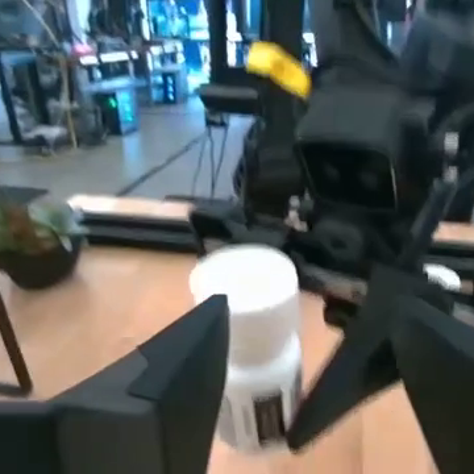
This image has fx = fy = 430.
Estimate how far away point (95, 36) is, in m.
4.41
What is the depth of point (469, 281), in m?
0.18
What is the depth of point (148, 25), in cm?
463.7
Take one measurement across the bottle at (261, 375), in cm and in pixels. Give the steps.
Real span ≈ 7.4 cm
Edges: (236, 244), (275, 448)
Span in pixels = sqrt((275 - 236)^2 + (448 - 244)^2) = 208 px
